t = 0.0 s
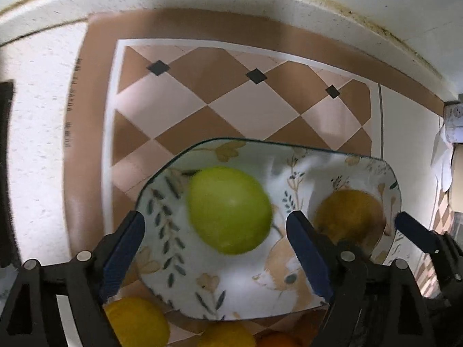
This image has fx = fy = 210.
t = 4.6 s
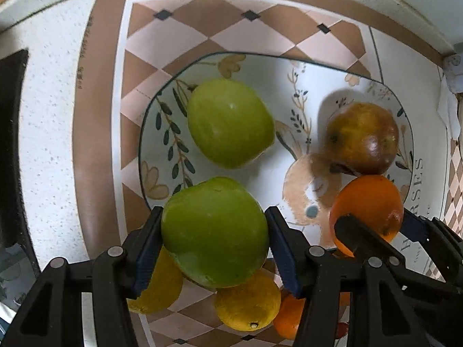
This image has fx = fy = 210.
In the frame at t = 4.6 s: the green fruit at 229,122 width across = 4.6 centimeters
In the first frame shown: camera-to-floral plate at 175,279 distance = 15.0 centimeters
